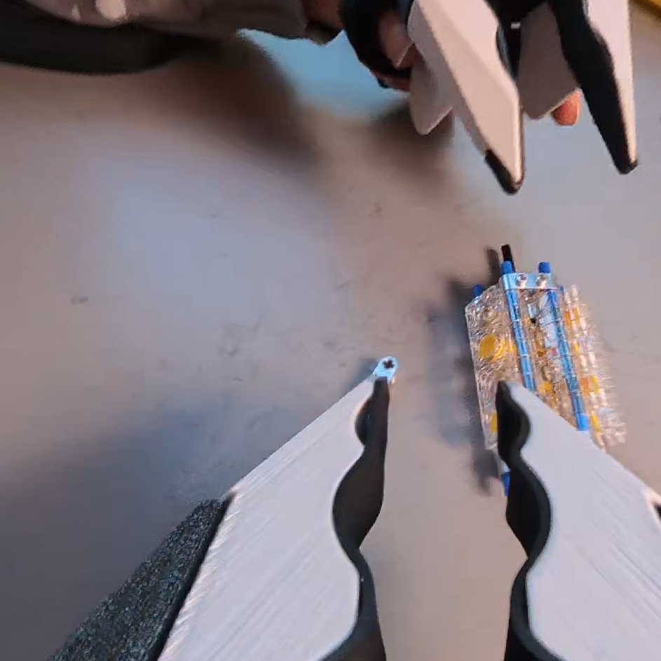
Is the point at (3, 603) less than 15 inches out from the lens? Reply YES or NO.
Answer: YES
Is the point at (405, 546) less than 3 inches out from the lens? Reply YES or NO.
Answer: NO
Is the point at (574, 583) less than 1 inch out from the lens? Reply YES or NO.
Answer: NO
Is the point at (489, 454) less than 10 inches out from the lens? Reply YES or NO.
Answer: YES
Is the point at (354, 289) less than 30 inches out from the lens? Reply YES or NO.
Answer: YES
